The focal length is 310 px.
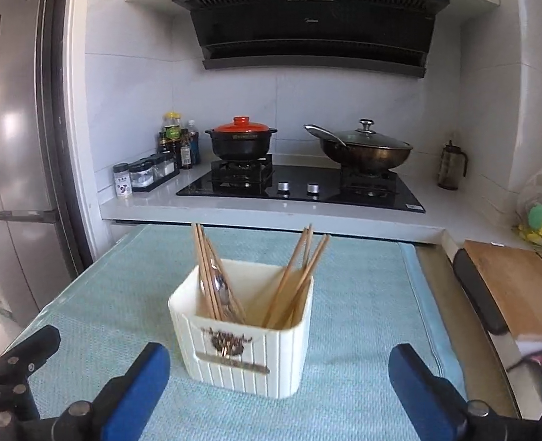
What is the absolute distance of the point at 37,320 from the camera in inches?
17.55

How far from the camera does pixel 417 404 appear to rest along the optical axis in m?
0.081

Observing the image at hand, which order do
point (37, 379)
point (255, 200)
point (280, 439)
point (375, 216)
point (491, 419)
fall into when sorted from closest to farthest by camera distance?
point (491, 419), point (280, 439), point (37, 379), point (375, 216), point (255, 200)

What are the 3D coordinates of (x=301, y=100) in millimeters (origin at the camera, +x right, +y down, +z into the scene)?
(125, -500, 1196)

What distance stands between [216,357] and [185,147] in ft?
3.475

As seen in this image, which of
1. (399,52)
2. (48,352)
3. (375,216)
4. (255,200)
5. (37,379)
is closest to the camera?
(48,352)

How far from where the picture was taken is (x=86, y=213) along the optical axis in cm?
82.5

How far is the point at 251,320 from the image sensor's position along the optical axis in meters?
0.416

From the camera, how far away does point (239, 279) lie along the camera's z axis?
418mm

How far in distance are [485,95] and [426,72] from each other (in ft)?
1.022

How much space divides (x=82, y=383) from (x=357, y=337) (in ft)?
1.424

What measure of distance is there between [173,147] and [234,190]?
1.497 ft

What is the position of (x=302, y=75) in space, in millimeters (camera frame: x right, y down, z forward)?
(124, -604, 1152)

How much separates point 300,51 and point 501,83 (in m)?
0.724

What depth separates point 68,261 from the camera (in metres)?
0.918

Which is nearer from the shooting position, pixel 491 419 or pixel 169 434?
pixel 491 419

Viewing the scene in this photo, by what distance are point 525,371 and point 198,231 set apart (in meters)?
0.509

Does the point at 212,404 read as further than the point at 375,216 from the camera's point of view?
No

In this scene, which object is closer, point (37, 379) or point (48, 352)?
point (48, 352)

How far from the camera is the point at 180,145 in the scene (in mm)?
1227

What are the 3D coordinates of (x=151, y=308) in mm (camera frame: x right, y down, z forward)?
(-220, 155, 506)

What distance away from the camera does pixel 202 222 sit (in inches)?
32.24

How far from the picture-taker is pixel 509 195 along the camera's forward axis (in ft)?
2.251
